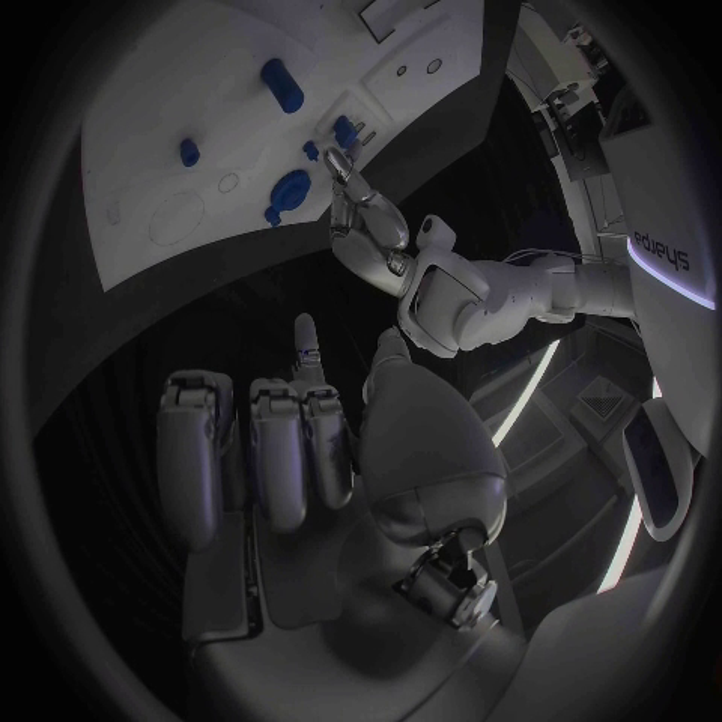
How much farther into the scene does point (295, 202) lie than point (182, 254), in centimeters? No need to be exact. Just the number.

6

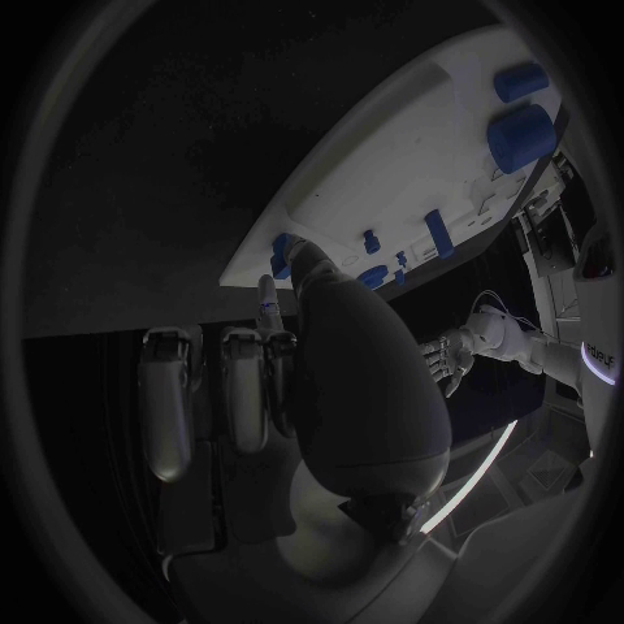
How much farther into the scene does point (159, 306) lie than point (260, 241), in centimeters? No need to be exact. Just the number.

3

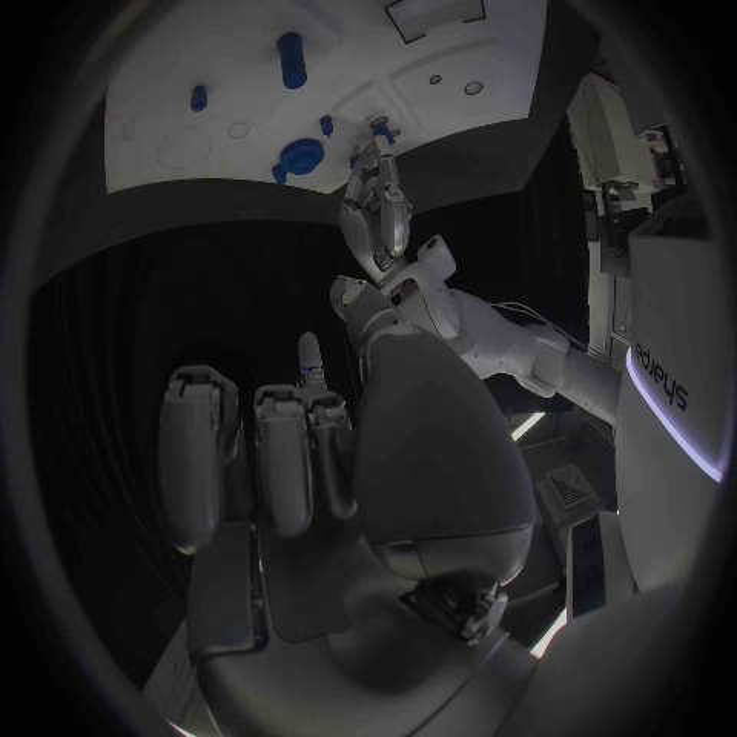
How much farther into the scene does point (410, 166) lie than point (274, 175), in centimeters? No need to be exact. Just the number.

10

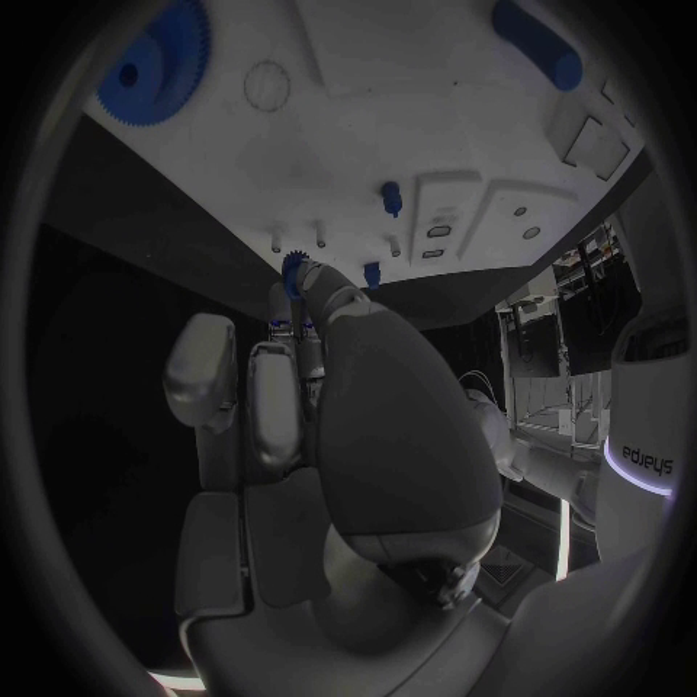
How much farther into the scene does point (389, 275) lie than point (472, 185), in centimeters? No need to be exact. Just the number.

16

